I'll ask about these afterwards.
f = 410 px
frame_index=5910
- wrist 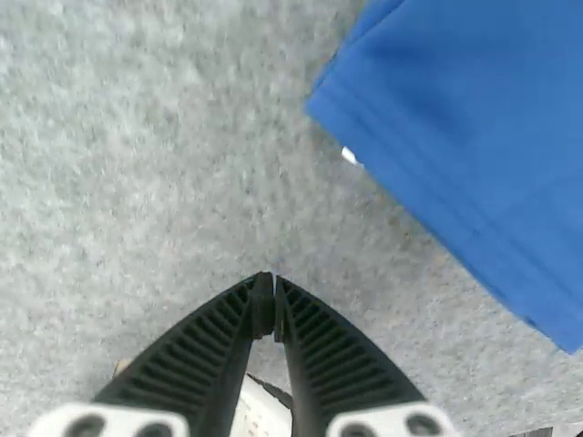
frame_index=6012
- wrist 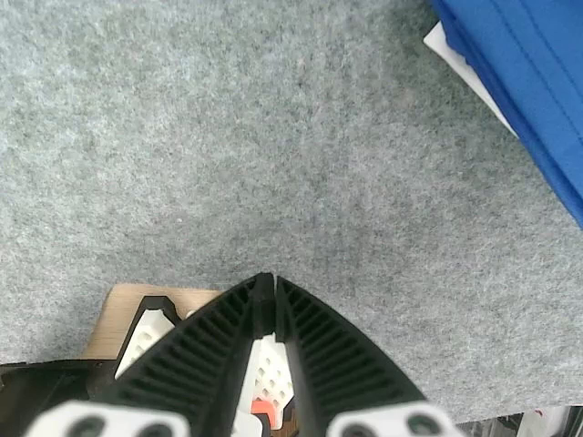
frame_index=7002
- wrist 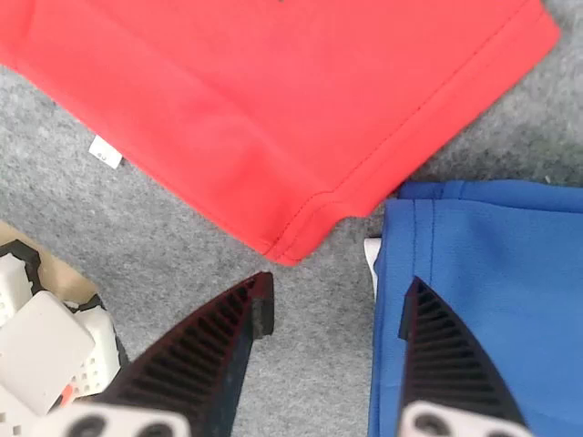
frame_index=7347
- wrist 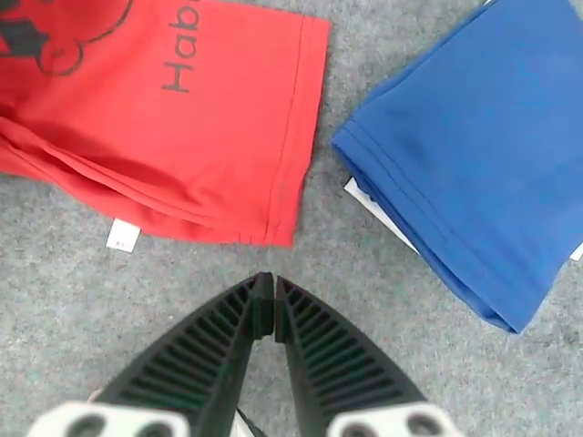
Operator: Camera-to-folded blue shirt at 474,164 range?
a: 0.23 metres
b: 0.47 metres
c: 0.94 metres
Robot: a
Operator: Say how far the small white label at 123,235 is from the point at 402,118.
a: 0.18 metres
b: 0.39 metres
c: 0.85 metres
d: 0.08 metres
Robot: a
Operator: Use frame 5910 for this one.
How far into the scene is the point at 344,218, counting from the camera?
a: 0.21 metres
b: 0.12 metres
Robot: a
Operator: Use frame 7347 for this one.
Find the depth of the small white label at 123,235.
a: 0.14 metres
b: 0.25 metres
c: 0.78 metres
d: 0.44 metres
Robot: b
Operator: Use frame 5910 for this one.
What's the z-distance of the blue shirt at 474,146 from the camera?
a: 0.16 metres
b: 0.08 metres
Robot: a
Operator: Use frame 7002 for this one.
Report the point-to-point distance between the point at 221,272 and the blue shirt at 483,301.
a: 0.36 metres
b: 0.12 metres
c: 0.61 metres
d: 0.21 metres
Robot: b
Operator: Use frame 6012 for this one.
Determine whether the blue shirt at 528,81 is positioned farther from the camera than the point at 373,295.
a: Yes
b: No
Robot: b
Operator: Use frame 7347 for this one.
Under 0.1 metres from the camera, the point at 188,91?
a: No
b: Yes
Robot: a
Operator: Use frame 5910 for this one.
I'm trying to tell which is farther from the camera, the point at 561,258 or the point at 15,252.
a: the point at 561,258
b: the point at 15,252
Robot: b
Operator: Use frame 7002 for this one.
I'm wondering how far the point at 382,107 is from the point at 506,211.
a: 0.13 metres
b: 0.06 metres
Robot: b
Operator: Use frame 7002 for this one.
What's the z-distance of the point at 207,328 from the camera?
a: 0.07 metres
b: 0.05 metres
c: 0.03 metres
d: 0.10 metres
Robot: d
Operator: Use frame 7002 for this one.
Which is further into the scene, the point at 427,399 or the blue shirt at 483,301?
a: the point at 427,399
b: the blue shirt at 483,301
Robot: b
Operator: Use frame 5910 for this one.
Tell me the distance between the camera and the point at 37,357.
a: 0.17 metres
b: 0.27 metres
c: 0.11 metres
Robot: b
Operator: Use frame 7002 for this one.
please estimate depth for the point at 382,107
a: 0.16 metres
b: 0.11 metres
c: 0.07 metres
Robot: a
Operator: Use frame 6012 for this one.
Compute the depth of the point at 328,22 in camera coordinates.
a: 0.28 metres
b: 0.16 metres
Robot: b
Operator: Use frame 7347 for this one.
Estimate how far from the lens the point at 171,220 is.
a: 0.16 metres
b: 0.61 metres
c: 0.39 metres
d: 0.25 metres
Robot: d
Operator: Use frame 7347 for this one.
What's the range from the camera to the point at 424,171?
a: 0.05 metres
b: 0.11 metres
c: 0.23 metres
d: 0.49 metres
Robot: c
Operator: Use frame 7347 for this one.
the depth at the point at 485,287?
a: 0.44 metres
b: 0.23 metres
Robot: b
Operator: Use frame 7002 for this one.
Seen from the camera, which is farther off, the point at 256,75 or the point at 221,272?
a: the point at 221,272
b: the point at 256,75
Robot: a
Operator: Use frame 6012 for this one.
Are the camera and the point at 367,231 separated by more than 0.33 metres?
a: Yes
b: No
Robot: b
